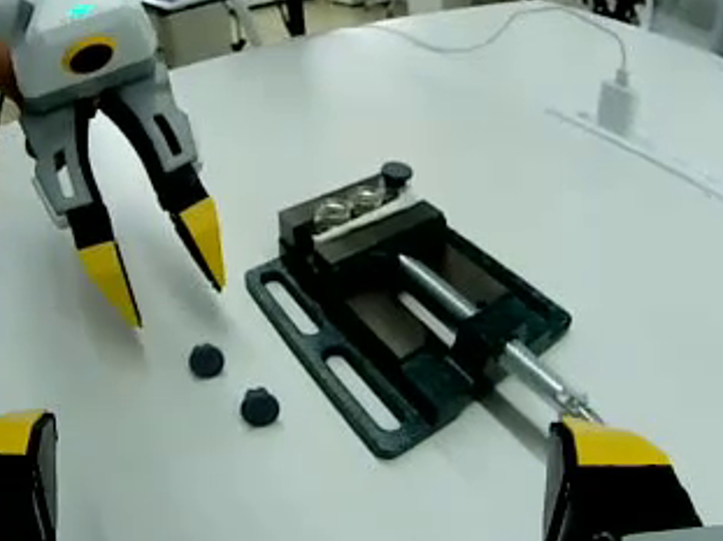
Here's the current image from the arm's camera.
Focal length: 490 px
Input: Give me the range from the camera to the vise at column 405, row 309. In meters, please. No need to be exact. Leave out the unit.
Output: 0.26
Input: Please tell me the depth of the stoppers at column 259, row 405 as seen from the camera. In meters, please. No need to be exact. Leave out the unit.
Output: 0.22
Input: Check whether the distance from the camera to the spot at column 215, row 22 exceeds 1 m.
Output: yes
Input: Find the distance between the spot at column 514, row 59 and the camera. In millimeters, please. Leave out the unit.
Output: 648
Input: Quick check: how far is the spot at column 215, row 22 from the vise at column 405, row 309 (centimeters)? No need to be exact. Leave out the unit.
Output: 274
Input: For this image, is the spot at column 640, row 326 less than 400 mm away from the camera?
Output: yes
